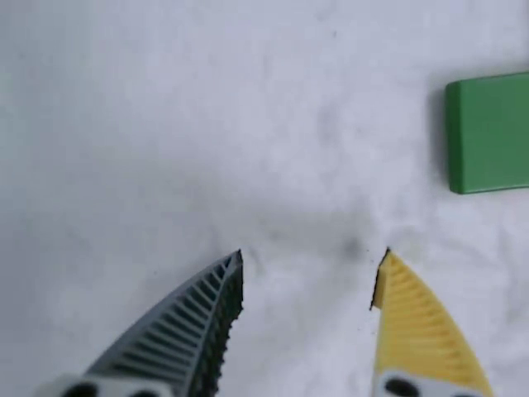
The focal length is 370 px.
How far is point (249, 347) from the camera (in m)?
0.142
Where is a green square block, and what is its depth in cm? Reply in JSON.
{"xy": [488, 109], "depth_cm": 11.4}
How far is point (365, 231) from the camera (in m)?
0.132
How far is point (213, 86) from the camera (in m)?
0.126
